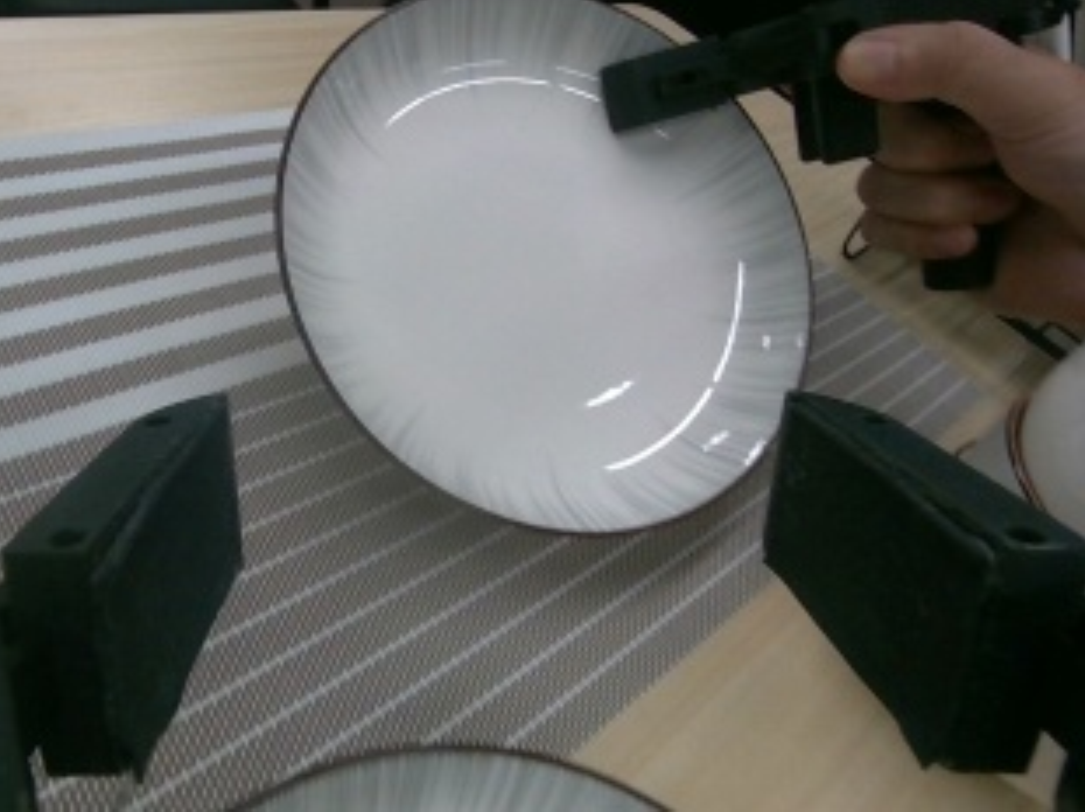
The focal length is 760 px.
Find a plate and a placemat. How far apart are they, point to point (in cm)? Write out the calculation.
Plate: at (547, 274), depth: about 26.2 cm
Placemat: at (19, 285), depth: about 25.6 cm
Difference across the image: about 18.0 cm
Depth difference = 26.2 - 25.6 = 0.6 cm
Total distance = sqrt(difference across the image^2 + depth difference^2) = sqrt(18.0^2 + 0.6^2) = 18.0 cm
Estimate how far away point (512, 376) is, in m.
0.249
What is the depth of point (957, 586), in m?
0.066
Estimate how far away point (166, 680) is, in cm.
7.5
